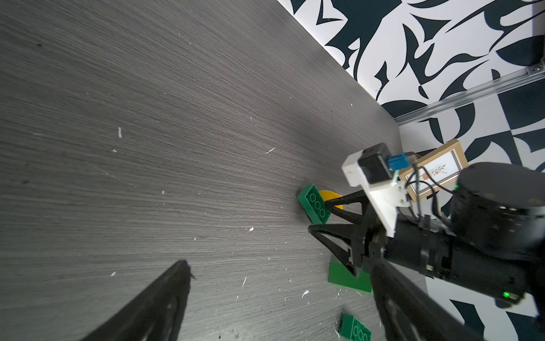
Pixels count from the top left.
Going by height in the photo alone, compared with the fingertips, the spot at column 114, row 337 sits lower.
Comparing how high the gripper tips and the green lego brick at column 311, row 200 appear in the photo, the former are lower.
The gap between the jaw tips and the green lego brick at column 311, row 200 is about 23 cm.
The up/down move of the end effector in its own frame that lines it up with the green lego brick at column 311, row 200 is 10 cm down.
